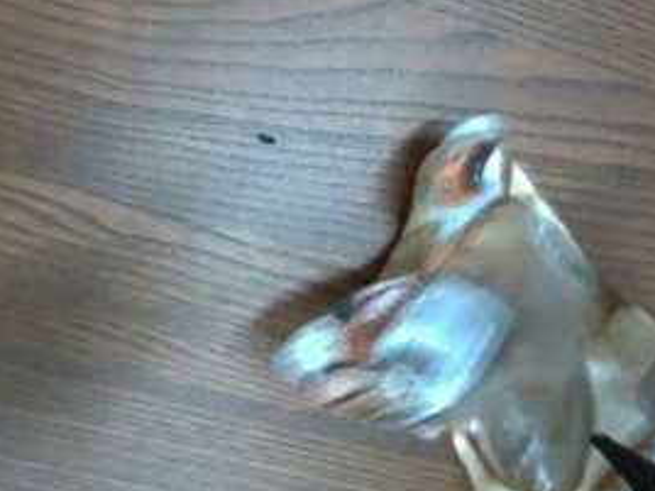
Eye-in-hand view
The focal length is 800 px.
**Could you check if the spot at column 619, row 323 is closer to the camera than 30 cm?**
no

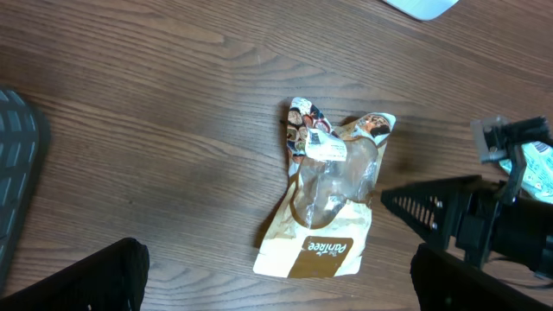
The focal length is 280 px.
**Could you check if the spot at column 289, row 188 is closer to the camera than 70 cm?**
yes

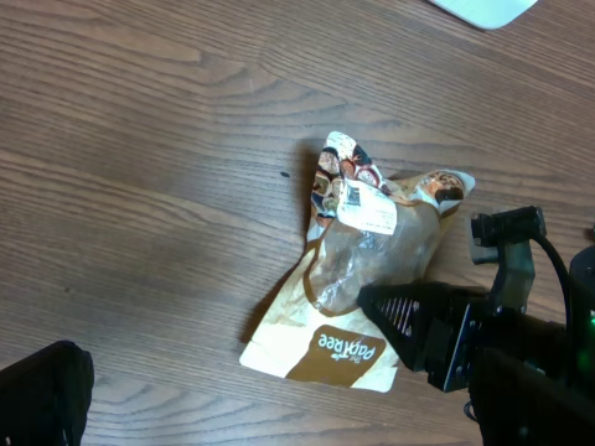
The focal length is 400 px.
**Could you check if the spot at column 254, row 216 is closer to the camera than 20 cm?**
no

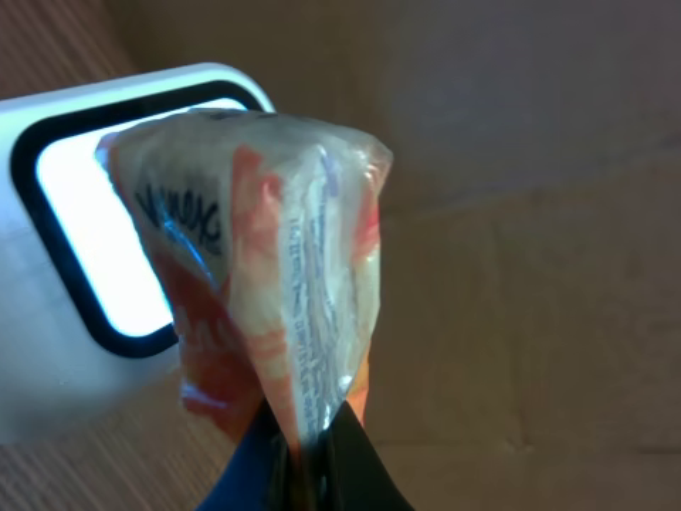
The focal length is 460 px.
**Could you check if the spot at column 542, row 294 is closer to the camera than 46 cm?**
yes

